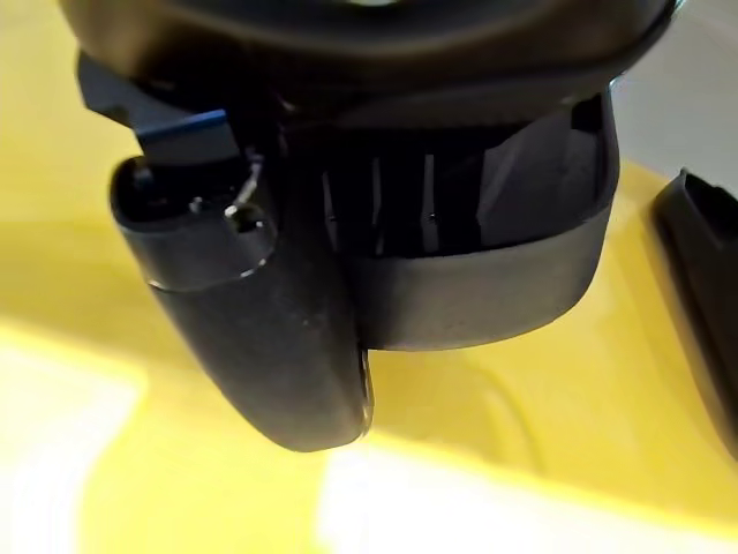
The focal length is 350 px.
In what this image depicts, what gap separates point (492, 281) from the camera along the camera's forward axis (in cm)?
7.8

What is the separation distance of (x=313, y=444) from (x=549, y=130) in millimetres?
94

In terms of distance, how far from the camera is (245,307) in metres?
0.062

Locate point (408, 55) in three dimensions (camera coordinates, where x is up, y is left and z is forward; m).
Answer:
(0.031, -0.006, 0.048)

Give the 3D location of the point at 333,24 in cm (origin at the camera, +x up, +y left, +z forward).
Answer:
(3.3, 0.4, 4.4)

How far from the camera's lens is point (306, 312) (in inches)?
2.67

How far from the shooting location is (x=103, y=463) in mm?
117

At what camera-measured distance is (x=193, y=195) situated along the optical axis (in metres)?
0.055

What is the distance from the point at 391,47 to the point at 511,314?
2.42 inches

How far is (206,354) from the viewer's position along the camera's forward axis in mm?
70

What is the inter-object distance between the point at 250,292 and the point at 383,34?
0.043 meters

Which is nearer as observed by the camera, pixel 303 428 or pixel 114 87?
pixel 114 87

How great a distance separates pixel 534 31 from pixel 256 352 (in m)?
0.067

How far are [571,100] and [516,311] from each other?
45 mm

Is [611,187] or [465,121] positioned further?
[611,187]

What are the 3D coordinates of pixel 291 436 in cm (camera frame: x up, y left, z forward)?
(-3.6, 1.9, 8.5)

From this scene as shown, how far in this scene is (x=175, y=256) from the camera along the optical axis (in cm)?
5.6

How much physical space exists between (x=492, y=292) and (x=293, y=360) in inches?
1.84

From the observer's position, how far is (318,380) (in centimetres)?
7.5

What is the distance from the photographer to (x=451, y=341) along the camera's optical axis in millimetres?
83
